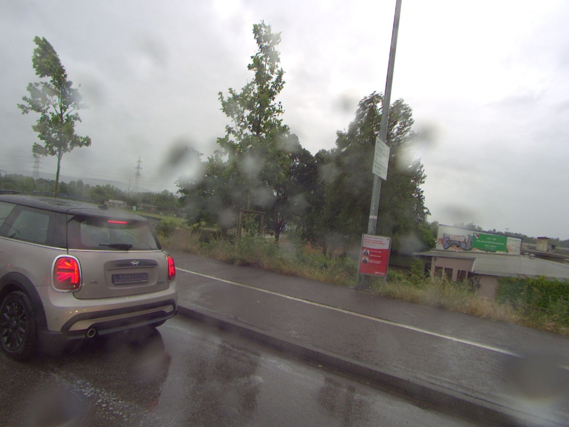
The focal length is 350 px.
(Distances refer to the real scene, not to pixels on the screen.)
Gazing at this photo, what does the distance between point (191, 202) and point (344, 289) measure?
135ft

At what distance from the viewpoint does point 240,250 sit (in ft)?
33.3

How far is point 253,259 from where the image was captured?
9.65m

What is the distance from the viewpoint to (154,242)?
4.03m

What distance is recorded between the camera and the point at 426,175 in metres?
52.7

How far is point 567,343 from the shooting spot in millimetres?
5866

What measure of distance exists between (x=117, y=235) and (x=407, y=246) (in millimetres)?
53506

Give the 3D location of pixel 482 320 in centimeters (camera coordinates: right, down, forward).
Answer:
(367, 192, 665)

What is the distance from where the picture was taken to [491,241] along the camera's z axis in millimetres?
49758

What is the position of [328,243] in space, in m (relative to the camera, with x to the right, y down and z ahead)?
(4.40, 2.86, 35.39)

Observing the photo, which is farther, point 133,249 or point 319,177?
point 319,177

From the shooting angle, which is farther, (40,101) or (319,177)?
(319,177)

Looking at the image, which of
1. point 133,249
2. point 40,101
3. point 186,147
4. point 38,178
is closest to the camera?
point 133,249

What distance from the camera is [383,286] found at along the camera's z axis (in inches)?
313

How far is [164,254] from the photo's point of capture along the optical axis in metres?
4.09

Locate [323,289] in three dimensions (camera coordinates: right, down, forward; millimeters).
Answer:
(848, 1599, 7708)

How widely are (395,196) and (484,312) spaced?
3054 cm

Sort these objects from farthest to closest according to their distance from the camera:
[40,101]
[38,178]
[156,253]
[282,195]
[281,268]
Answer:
[282,195] → [38,178] → [40,101] → [281,268] → [156,253]

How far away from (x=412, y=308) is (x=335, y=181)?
2612 centimetres

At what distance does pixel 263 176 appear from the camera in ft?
36.6

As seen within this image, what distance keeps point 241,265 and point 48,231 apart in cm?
648

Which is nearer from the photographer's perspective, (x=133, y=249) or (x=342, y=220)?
(x=133, y=249)

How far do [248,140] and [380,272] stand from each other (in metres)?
4.94
